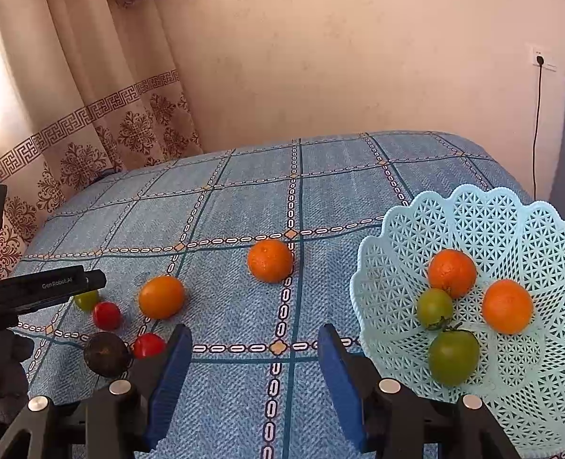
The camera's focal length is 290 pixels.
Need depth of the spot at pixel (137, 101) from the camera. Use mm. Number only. 705
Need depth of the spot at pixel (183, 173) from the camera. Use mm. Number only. 485
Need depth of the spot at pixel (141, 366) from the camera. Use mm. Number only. 80
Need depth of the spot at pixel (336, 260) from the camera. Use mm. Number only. 256
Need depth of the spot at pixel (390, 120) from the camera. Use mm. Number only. 1026
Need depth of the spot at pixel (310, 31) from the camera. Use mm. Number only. 870
